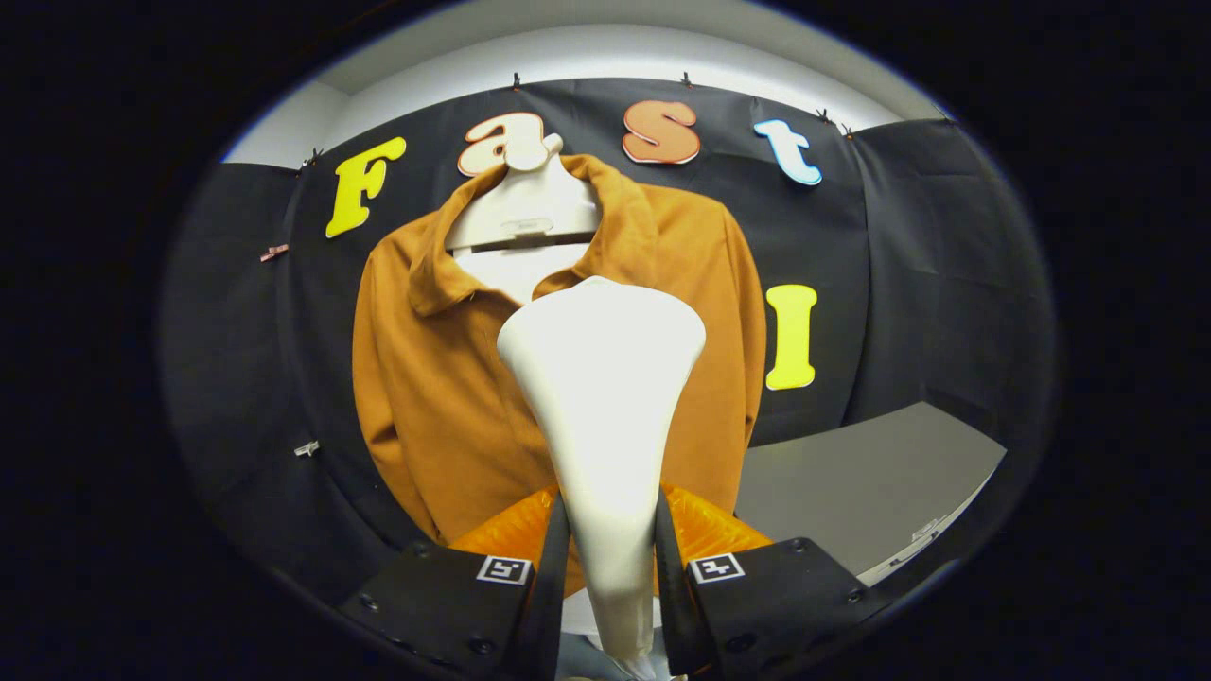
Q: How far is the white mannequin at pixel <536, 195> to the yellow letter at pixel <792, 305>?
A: 73.9 cm.
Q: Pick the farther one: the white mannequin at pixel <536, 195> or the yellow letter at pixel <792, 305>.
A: The yellow letter.
